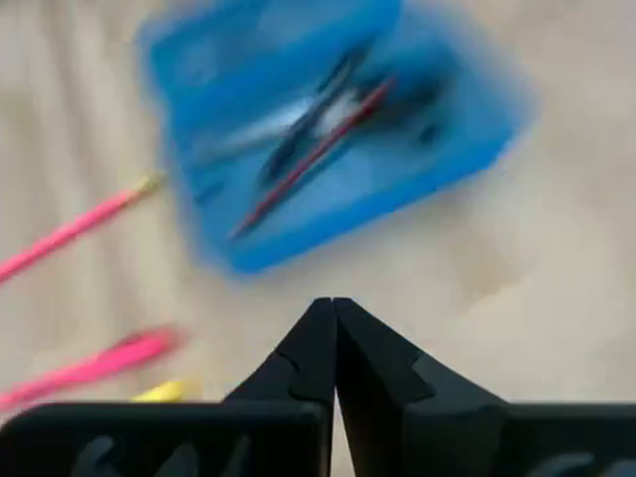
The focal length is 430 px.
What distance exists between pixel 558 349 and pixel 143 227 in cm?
27.8

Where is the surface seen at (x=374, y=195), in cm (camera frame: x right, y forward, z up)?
(3.6, 28.6, 2.8)

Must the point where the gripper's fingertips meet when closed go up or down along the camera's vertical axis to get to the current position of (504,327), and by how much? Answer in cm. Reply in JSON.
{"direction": "down", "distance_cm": 3.1}

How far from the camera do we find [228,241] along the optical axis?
11.51 inches

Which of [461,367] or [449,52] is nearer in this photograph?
[461,367]

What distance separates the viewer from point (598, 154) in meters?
0.274

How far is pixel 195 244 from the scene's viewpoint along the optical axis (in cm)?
29.9

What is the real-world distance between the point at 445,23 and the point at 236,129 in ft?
0.553

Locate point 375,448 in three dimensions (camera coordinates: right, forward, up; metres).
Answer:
(0.009, 0.069, -0.034)

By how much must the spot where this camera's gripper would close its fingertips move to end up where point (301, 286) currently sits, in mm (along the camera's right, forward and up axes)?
(-14, 164, -12)

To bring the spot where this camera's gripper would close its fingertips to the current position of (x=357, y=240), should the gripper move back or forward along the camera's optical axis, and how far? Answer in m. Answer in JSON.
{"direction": "forward", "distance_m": 0.170}

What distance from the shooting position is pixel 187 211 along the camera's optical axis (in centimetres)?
31.0

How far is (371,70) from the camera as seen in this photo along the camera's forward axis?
1.032 ft

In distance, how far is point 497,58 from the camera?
0.313 meters

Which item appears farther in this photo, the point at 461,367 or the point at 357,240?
the point at 357,240

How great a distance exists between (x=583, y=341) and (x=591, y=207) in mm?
80

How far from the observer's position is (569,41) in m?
0.308

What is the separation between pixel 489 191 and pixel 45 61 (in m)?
0.426

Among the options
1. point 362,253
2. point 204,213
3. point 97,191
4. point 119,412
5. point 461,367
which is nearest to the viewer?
point 119,412

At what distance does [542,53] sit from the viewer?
308mm

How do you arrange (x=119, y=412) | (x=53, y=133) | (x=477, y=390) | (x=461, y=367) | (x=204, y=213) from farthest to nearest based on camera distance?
(x=53, y=133)
(x=204, y=213)
(x=461, y=367)
(x=477, y=390)
(x=119, y=412)

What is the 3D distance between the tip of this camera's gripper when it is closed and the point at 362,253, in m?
0.168

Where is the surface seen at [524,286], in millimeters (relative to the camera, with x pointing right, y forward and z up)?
(117, 251, -28)

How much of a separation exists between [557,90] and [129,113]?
1.076 ft

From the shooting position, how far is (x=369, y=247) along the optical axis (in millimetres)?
276

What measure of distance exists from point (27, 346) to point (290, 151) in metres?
0.235

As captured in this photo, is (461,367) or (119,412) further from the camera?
(461,367)
